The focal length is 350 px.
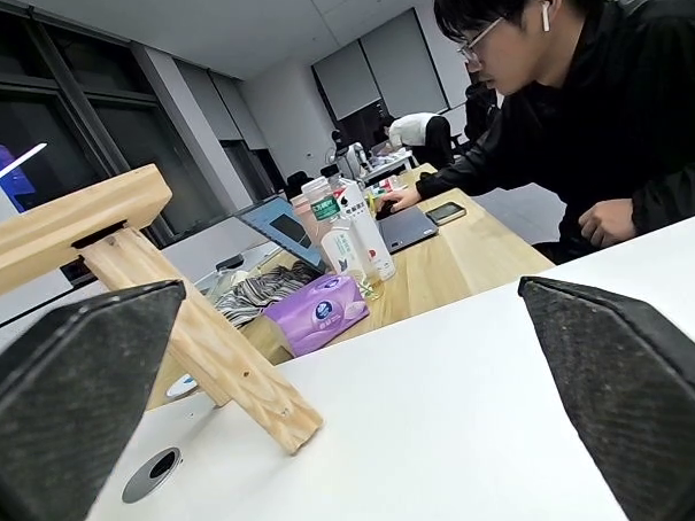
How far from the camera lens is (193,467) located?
1.057 feet

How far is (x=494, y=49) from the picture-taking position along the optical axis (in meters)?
0.618

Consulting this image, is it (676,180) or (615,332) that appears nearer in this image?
(615,332)

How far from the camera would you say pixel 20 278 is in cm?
22.4

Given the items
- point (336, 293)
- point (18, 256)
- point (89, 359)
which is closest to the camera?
point (89, 359)

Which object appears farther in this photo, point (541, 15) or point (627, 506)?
point (541, 15)

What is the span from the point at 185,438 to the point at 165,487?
67 millimetres

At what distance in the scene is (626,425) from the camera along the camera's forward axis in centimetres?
6.1

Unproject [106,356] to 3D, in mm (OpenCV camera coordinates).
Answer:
(-45, 18, 65)

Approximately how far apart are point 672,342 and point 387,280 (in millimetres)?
562

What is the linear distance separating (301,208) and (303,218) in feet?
0.060

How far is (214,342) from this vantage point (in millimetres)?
254

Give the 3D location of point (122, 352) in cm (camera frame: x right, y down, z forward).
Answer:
(-4.5, 1.8, 6.9)

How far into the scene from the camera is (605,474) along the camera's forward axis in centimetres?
6.7

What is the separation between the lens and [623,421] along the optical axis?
62 millimetres

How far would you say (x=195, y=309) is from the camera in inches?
9.94

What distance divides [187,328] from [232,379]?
50 mm
